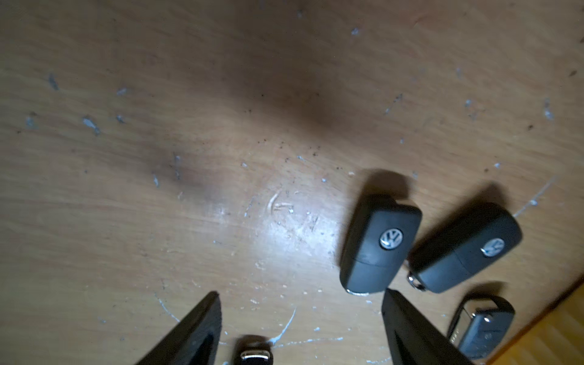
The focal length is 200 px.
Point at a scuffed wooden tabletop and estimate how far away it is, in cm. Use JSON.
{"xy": [189, 126], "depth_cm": 9.6}
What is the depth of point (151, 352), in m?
0.061
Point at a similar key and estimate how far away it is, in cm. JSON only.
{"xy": [464, 250], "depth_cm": 12.2}
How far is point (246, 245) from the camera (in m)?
0.127
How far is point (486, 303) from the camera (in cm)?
15.7
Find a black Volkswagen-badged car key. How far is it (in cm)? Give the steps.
Position in the image: (381, 243)
Endpoints: (347, 235), (405, 258)
Size in pixels = √((405 − 347)² + (258 − 235)²) = 62 px
Real size ≈ 3.5 cm
Distance = focal length × real size / size in pixels = 200 × 3.5 / 62 = 11.3 cm
